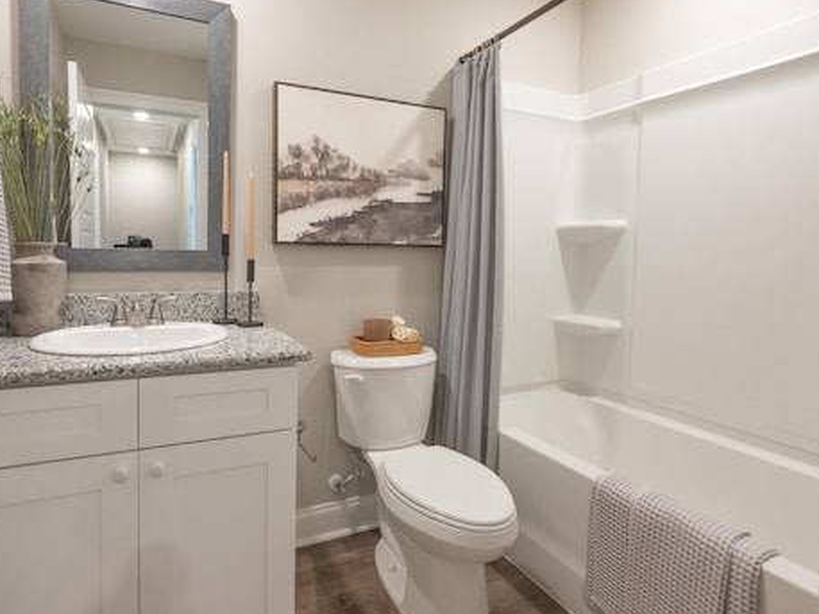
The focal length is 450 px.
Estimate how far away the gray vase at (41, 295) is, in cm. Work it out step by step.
Opposite edges: (40, 242), (37, 335)
True span ≈ 27.4 cm
Span in pixels = √((40 - 37)² + (335 - 242)²) = 93 px
Depth = focal length · true span / span in pixels = 450 · 27.4 / 93 = 132.6 cm
